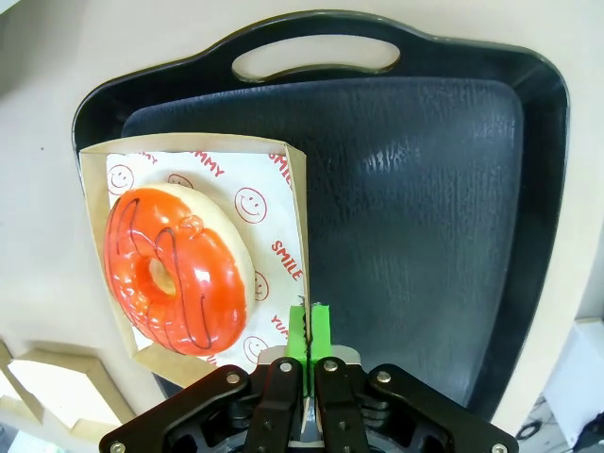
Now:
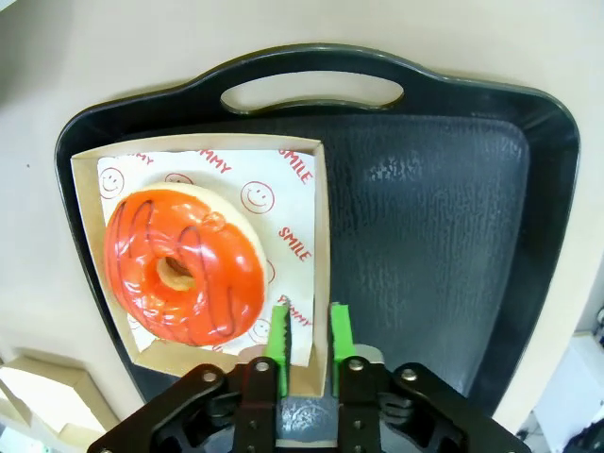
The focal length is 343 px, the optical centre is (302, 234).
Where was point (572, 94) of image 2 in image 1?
[559, 56]
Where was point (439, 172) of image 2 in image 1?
[439, 130]
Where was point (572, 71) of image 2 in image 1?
[557, 35]
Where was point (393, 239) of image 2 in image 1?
[399, 197]
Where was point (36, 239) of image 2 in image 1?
[49, 222]
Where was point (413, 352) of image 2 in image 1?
[426, 316]
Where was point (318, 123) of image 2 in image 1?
[323, 88]
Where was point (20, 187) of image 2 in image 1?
[33, 171]
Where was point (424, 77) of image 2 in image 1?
[418, 39]
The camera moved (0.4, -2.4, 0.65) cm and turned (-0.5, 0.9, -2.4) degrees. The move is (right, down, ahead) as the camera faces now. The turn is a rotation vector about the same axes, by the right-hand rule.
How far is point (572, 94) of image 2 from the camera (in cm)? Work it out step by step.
Match in image 1: (559, 56)
Lens distortion: too large to triangulate
Depth by eye ≈ 14.8 cm
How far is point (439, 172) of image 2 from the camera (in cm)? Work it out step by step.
Match in image 1: (439, 130)
Lens distortion: too large to triangulate
Depth by eye ≈ 17.2 cm
